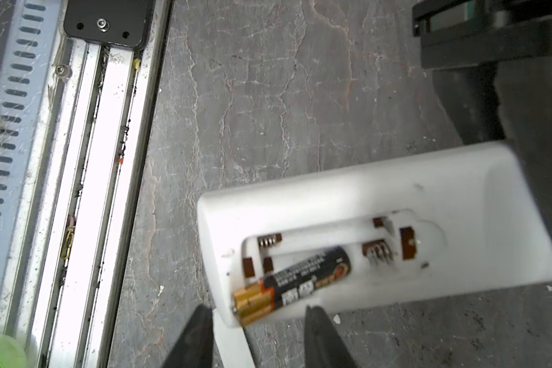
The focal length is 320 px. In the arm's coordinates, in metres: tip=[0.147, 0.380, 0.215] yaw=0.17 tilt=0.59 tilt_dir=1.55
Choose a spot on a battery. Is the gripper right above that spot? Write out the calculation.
Battery: at (320, 270)
Where the gripper would land: (252, 304)
Gap right in the image ≈ 0.023 m
Gap up in the image ≈ 0.009 m
Image right, in the arm's axes = (cos(yaw), sin(yaw)) = (cos(0.17), sin(0.17)) = (0.986, 0.169)
Image up, in the arm's axes = (-sin(yaw), cos(yaw)) = (-0.169, 0.986)
Move = gap right * image right + gap up * image up = 0.023 * (0.986, 0.169) + 0.009 * (-0.169, 0.986) = (0.021, 0.013) m
New position = tip + move = (0.147, 0.380) + (0.021, 0.013) = (0.168, 0.393) m
Length of the move = sqrt(0.021^2 + 0.013^2) = 0.025 m
Lined up (within 0.02 m)? 0.025 >= 0.02, so no
